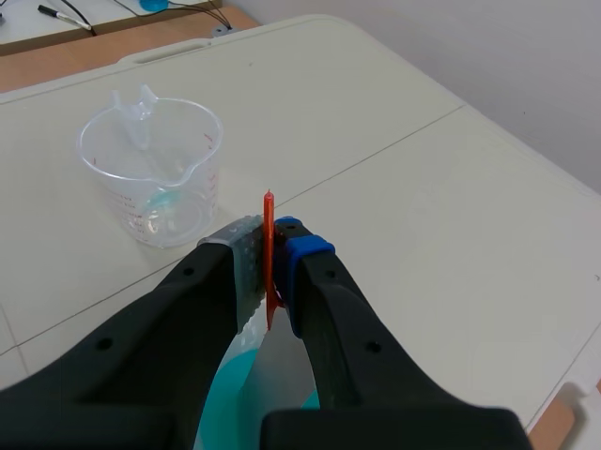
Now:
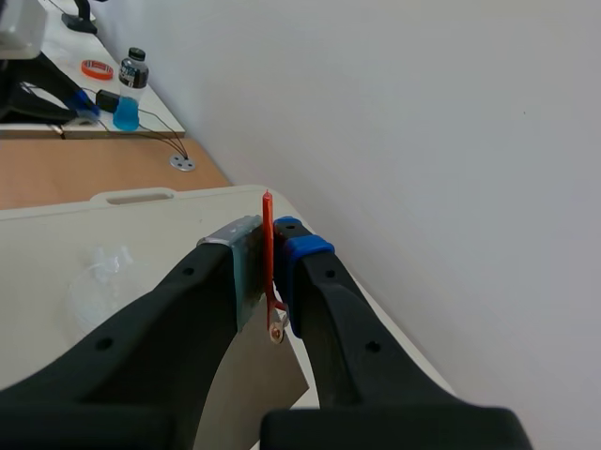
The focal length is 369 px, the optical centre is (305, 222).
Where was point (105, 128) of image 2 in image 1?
[134, 14]
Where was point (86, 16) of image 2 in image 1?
out of view
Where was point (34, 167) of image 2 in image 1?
[73, 70]
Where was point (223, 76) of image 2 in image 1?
out of view
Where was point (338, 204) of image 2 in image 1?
[425, 21]
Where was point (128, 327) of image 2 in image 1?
on the gripper
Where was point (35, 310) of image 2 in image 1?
[74, 189]
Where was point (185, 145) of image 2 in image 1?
[225, 14]
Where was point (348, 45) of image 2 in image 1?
out of view
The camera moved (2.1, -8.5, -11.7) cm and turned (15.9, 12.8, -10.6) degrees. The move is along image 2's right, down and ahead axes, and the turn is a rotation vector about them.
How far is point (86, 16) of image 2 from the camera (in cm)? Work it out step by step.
Match in image 1: out of view, so can't triangulate
Depth ≈ 140.6 cm
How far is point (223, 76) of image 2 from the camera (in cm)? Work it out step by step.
Match in image 1: out of view, so can't triangulate
Depth ≈ 101.0 cm
